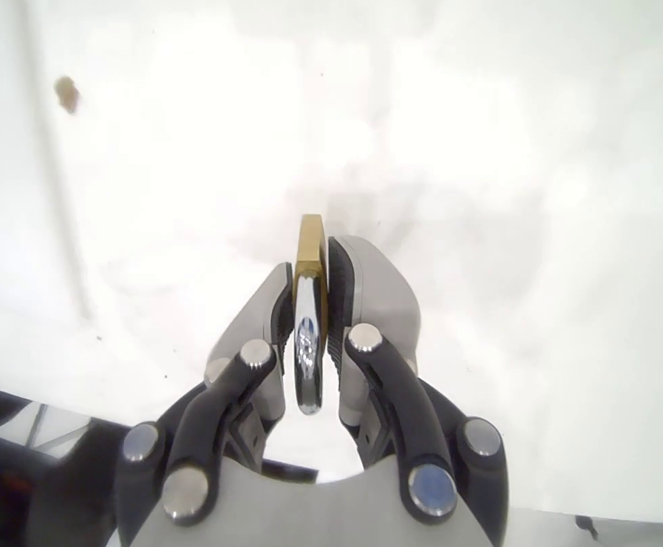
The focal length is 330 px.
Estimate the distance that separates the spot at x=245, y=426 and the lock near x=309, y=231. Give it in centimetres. 6.5 centimetres
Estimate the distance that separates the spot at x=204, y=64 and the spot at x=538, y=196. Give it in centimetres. 13.6 centimetres
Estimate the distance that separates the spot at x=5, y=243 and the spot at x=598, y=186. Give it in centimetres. 28.8 centimetres
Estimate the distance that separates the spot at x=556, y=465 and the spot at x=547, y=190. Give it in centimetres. 19.5 centimetres
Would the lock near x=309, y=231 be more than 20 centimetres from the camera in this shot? no
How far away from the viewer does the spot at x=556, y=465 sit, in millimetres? 215 millimetres
